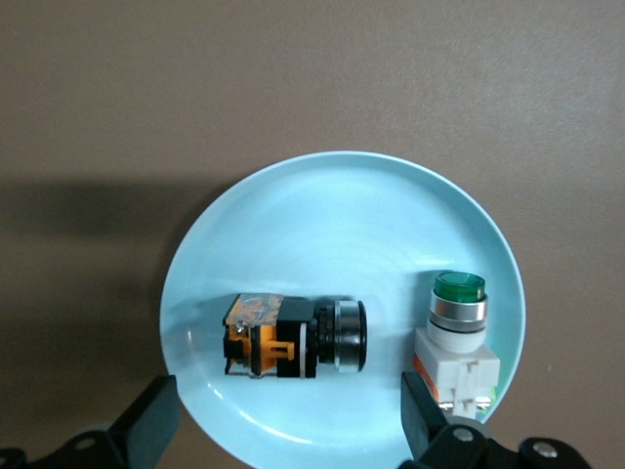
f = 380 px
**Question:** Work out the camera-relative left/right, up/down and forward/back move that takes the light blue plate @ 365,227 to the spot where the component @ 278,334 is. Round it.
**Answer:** 4 cm left, 5 cm down, 2 cm back

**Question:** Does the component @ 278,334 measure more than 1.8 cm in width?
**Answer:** yep

